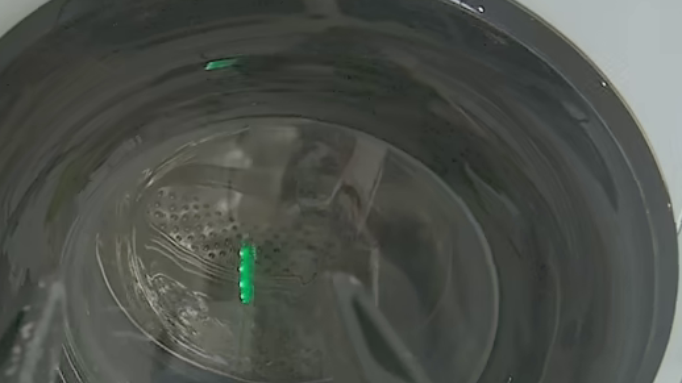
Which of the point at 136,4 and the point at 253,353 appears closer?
the point at 136,4

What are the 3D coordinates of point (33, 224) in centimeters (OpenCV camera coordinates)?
(-19.8, 2.0, 39.1)

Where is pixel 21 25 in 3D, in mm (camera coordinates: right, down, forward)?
(-176, -94, 342)

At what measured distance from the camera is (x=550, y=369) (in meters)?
0.44

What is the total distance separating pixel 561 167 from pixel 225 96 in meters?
0.19

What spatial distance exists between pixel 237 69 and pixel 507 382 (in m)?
0.27

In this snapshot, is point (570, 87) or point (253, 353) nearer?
point (570, 87)

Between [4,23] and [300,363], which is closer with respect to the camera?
[4,23]

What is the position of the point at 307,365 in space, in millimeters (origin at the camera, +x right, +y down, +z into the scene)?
(-26, 139, 514)

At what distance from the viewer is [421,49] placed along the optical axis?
35.1 cm

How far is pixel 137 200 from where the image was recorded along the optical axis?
0.43 metres

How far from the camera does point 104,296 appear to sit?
0.46 metres

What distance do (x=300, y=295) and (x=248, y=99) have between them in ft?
0.59

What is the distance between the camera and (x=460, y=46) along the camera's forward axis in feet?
1.15

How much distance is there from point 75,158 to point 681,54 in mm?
341

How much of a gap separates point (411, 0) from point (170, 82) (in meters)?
0.13

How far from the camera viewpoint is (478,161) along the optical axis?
0.39m

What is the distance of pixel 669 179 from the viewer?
43.5 cm

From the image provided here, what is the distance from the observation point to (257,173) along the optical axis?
0.44 m

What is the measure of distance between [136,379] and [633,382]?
35.1 centimetres

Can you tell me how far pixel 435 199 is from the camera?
0.41 metres
